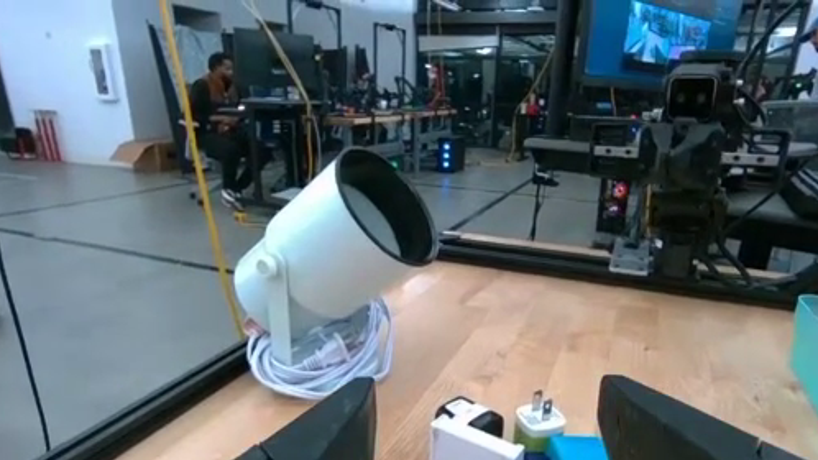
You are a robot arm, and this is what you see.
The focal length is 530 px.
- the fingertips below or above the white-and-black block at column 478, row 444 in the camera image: above
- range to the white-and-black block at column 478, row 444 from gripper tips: 238 mm
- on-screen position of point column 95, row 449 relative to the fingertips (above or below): below
